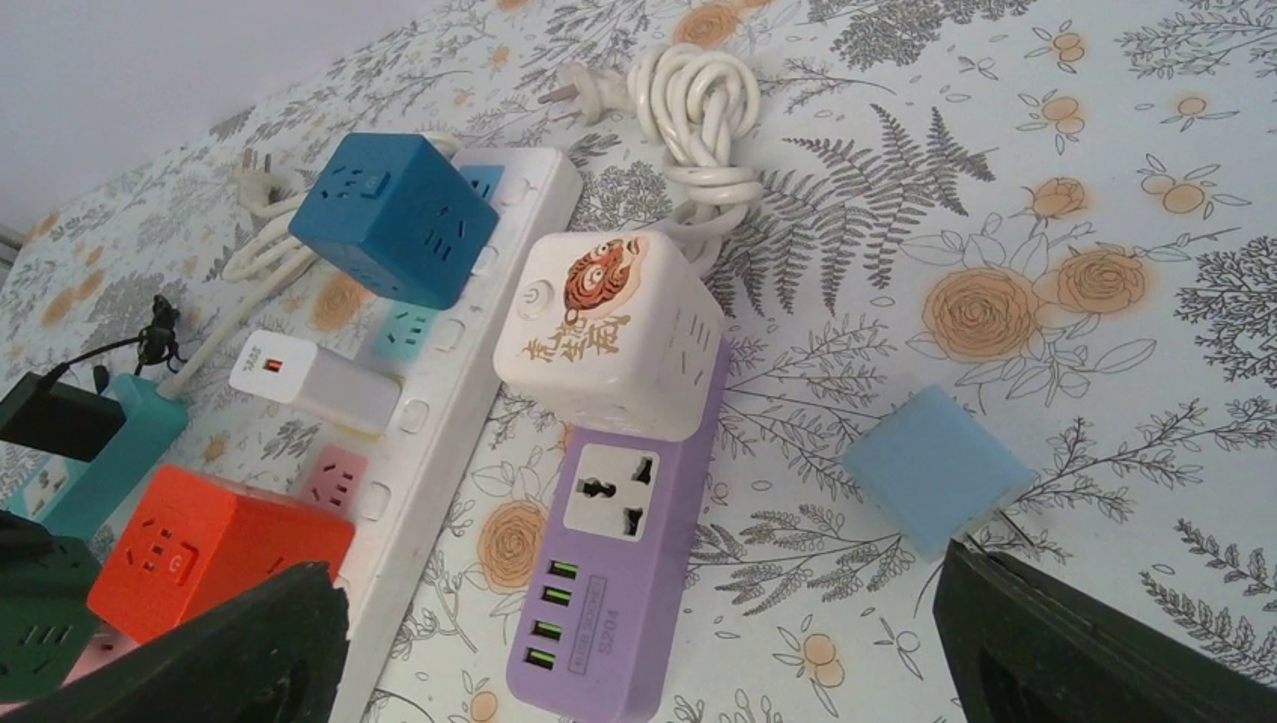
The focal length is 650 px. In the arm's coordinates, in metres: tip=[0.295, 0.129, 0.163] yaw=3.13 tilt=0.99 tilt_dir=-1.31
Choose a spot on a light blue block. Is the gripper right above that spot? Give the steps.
Light blue block: pixel (932, 467)
Going straight down, the gripper lands at: (828, 664)
Offset right in the picture: about 0.044 m
Offset up in the picture: about 0.056 m
Picture right, in the arm's axes = (cos(yaw), sin(yaw)) = (cos(3.13), sin(3.13)) = (-1.000, 0.012)
Picture up, in the arm's axes = (-sin(yaw), cos(yaw)) = (-0.012, -1.000)
Move = offset right * picture right + offset up * picture up = 0.044 * (-1.000, 0.012) + 0.056 * (-0.012, -1.000) = (-0.045, -0.055) m
Target = tip + move = (0.295, 0.129) + (-0.045, -0.055) = (0.250, 0.074) m
Length of the move = sqrt((-0.045)^2 + (-0.055)^2) = 0.071 m
Lined up (within 0.02 m)? 0.071 >= 0.02, so no
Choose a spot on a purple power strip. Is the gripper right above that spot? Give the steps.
Purple power strip: pixel (588, 663)
Going straight down, the gripper lands at: (828, 664)
Offset right in the picture: about -0.076 m
Offset up in the picture: about 0.000 m
Picture right, in the arm's axes = (cos(yaw), sin(yaw)) = (cos(3.13), sin(3.13)) = (-1.000, 0.012)
Picture up, in the arm's axes = (-sin(yaw), cos(yaw)) = (-0.012, -1.000)
Move = offset right * picture right + offset up * picture up = -0.076 * (-1.000, 0.012) + 0.000 * (-0.012, -1.000) = (0.076, -0.001) m
Target = tip + move = (0.295, 0.129) + (0.076, -0.001) = (0.371, 0.128) m
Length of the move = sqrt(0.076^2 + (-0.001)^2) = 0.076 m
Lined up (within 0.02 m)? 0.076 >= 0.02, so no
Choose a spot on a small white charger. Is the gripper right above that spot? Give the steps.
Small white charger: pixel (289, 372)
Going straight down, the gripper lands at: (828, 664)
Offset right in the picture: about -0.194 m
Offset up in the picture: about 0.110 m
Picture right, in the arm's axes = (cos(yaw), sin(yaw)) = (cos(3.13), sin(3.13)) = (-1.000, 0.012)
Picture up, in the arm's axes = (-sin(yaw), cos(yaw)) = (-0.012, -1.000)
Move = offset right * picture right + offset up * picture up = -0.194 * (-1.000, 0.012) + 0.110 * (-0.012, -1.000) = (0.193, -0.112) m
Target = tip + move = (0.295, 0.129) + (0.193, -0.112) = (0.488, 0.017) m
Length of the move = sqrt(0.193^2 + (-0.112)^2) = 0.223 m
Lined up (within 0.02 m)? 0.223 >= 0.02, so no
